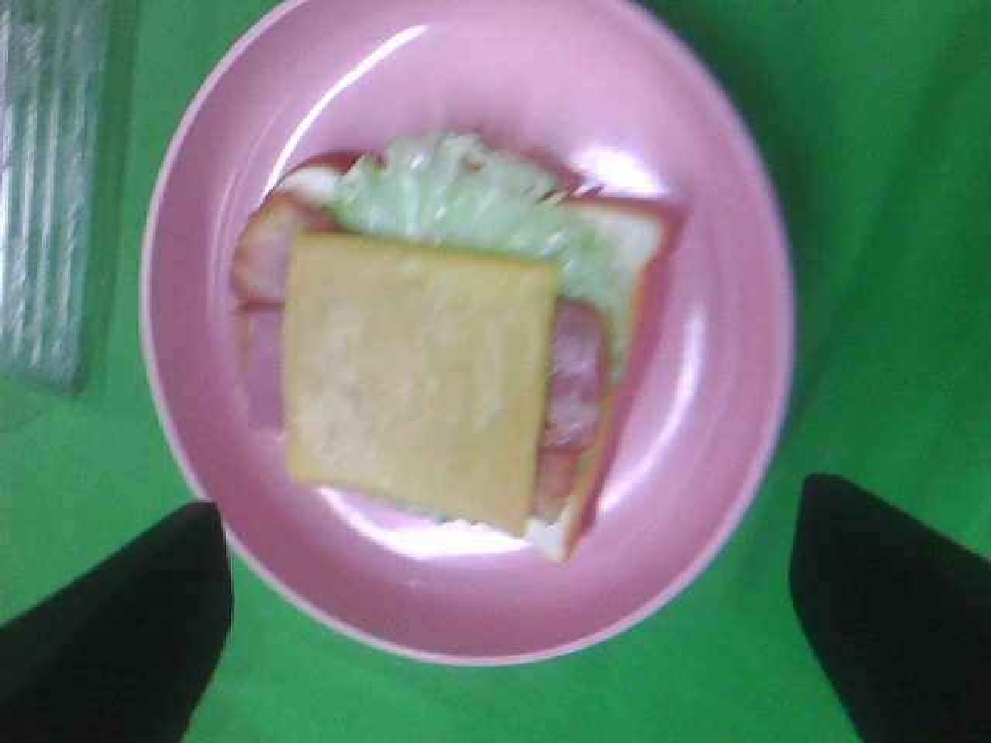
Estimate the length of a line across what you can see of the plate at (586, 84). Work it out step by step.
True span ≈ 20.5 cm
Opposite edges: (143, 332), (792, 332)
Apparent span = 792 − 143 = 649 px
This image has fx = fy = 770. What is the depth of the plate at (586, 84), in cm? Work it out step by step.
Depth = focal length × true span ÷ apparent span = 770 × 20.5 ÷ 649 = 24.3 cm
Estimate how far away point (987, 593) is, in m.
0.083
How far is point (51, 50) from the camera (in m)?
0.292
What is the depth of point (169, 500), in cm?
32.3
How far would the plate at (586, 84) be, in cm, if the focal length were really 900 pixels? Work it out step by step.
Depth = focal length × true span ÷ apparent span = 900 × 20.5 ÷ 649 = 28.4 cm
